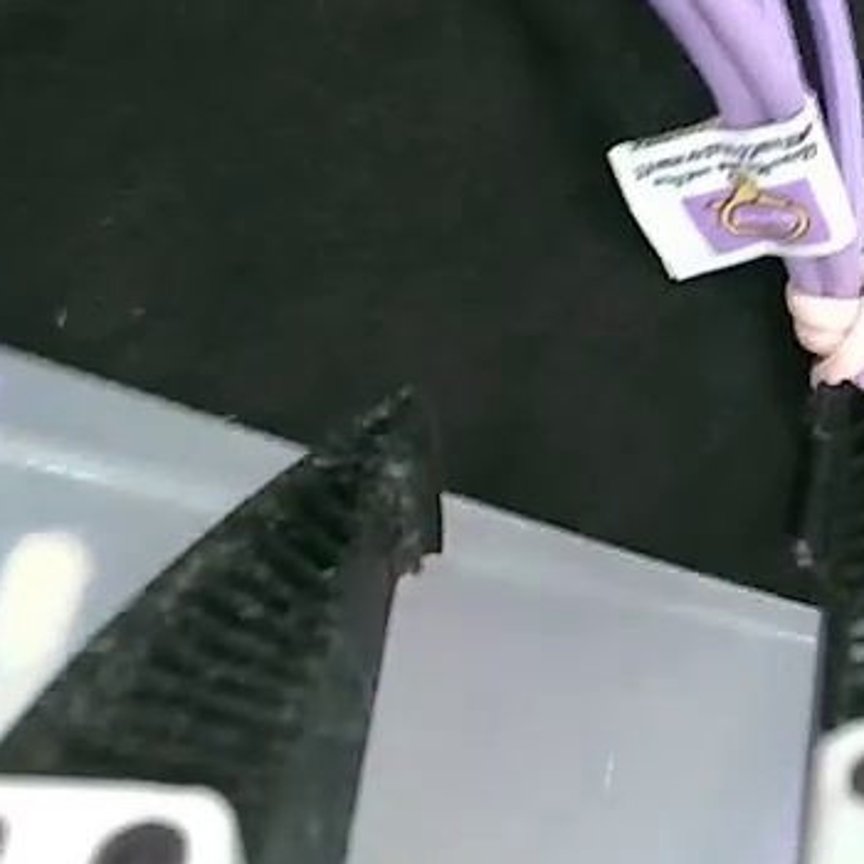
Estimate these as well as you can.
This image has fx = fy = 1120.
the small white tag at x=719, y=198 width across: 3.1 cm.
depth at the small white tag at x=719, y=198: 17.1 cm.
